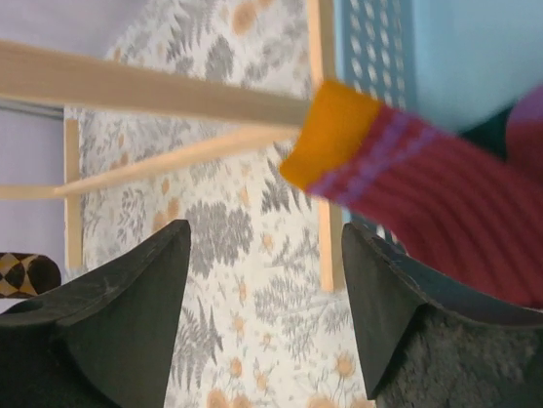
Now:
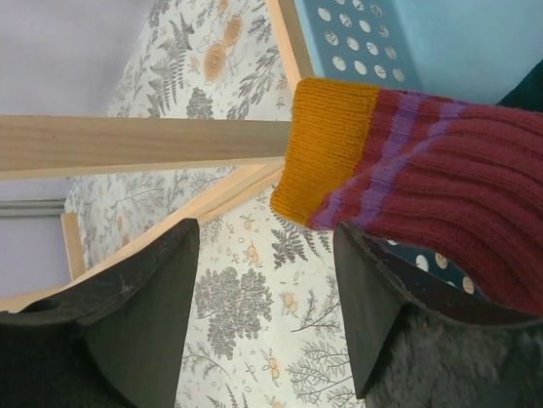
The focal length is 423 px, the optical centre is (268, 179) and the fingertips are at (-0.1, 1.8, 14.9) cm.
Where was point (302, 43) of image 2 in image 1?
[332, 43]
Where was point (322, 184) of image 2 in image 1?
[322, 164]
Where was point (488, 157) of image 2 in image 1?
[442, 179]
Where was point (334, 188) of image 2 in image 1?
[331, 169]
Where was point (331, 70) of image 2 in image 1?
[349, 71]
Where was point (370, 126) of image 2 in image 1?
[368, 130]
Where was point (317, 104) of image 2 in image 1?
[332, 103]
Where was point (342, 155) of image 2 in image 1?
[342, 146]
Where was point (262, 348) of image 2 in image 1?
[236, 274]
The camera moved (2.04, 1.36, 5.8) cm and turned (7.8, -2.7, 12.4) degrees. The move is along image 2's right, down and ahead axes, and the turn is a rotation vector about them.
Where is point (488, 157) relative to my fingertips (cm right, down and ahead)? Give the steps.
Match in image 1: (442, 179)
Lens distortion: small
With the camera's turn undone = (442, 179) rotated by (-7.8, 2.7, -12.4) degrees = (468, 196)
Disparity in y = 196 − 157 = 39 px
Pixels from centre = 196 − 179 = 17 px
Depth = (focal length × move down − pixels from centre × move ahead) ÷ disparity = (423 × 1.36 − 17 × 5.8) ÷ 39 = (575.28 − 98.6) ÷ 39 = 476.68 ÷ 39 = 12.2 cm
Right of the camera = (x − centre x) × depth ÷ focal length = (488 − 268) × 12.2 ÷ 423 = 6.3 cm
Down from the camera = (y − centre y) × depth ÷ focal length = (157 − 179) × 12.2 ÷ 423 = -0.6 cm
Offset = (right, down, depth) − fingertips = (6.3, -0.6, 12.2) − (-0.1, 1.8, 14.9) = (6.4, -2.4, -2.7) cm
Would the fingertips close on that exact spot? no
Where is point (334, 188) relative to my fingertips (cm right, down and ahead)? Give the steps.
Match in image 1: (331, 169)
Lens distortion: small
With the camera's turn undone = (331, 169) rotated by (-7.8, 2.7, -12.4) degrees = (354, 211)
Disparity in y = 211 − 188 = 23 px
Pixels from centre = 211 − 179 = 32 px
Depth = (focal length × move down − pixels from centre × move ahead) ÷ disparity = (423 × 1.36 − 32 × 5.8) ÷ 23 = (575.28 − 185.6) ÷ 23 = 389.68 ÷ 23 = 16.9 cm
Right of the camera = (x − centre x) × depth ÷ focal length = (334 − 268) × 16.9 ÷ 423 = 2.6 cm
Down from the camera = (y − centre y) × depth ÷ focal length = (188 − 179) × 16.9 ÷ 423 = 0.4 cm
Offset = (right, down, depth) − fingertips = (2.6, 0.4, 16.9) − (-0.1, 1.8, 14.9) = (2.7, -1.4, 2.0) cm
Would the fingertips close on that exact spot? no
